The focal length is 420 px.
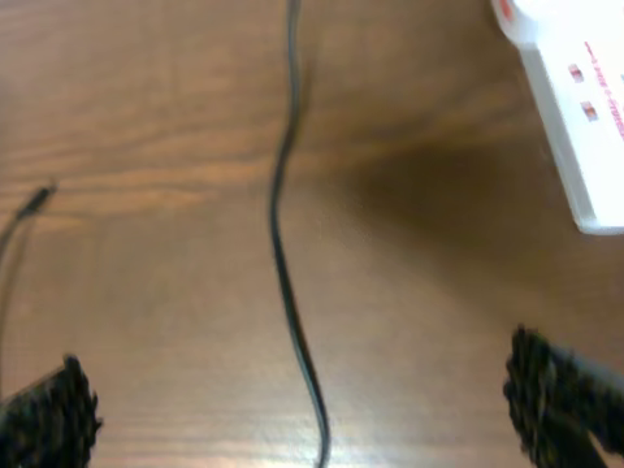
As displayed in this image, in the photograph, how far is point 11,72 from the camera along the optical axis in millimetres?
334

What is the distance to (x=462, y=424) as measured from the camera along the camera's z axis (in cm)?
22.5

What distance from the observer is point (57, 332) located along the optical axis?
0.280 m

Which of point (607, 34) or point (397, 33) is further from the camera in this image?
point (397, 33)

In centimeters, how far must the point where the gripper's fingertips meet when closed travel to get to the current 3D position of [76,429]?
4.5

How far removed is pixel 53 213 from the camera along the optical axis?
298mm

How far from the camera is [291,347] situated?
0.249 m

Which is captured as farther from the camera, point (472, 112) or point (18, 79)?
point (18, 79)

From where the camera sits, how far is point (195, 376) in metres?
0.256

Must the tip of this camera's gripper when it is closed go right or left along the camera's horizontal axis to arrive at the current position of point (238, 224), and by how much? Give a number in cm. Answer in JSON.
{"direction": "left", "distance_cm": 4.1}

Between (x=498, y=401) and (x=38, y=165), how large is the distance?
348 millimetres

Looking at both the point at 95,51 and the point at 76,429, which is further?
the point at 95,51

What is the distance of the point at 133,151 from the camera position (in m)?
0.296

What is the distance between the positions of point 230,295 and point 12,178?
0.206 meters

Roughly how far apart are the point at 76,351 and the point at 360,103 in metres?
0.251

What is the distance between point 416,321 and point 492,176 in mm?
94

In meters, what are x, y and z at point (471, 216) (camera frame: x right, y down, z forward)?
(0.090, -0.010, 0.245)

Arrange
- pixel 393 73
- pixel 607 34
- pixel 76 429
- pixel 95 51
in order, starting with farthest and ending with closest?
pixel 95 51
pixel 393 73
pixel 607 34
pixel 76 429

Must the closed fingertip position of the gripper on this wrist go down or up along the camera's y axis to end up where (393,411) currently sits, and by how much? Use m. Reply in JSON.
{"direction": "down", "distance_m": 0.062}

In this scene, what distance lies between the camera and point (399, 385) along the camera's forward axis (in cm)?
23.4

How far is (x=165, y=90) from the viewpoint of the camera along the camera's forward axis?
30.1cm

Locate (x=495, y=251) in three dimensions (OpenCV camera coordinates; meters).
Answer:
(0.101, 0.010, 0.239)

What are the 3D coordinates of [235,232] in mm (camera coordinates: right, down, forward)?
(-49, -1, 270)

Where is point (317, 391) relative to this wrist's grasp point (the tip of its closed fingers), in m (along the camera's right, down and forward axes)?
(0.009, 0.056, 0.147)

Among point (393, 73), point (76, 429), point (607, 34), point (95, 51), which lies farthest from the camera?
point (95, 51)

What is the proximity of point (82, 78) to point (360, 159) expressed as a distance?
22.9cm

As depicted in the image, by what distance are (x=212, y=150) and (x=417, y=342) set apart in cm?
17.8
